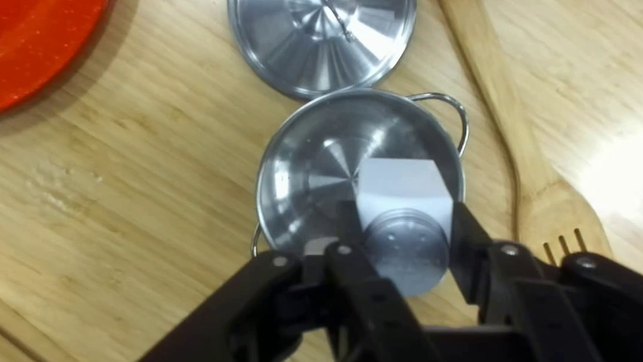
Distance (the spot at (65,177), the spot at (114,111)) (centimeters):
5.9
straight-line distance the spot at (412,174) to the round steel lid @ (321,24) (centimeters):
15.1
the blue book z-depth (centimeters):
not in this picture
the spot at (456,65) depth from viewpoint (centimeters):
29.6
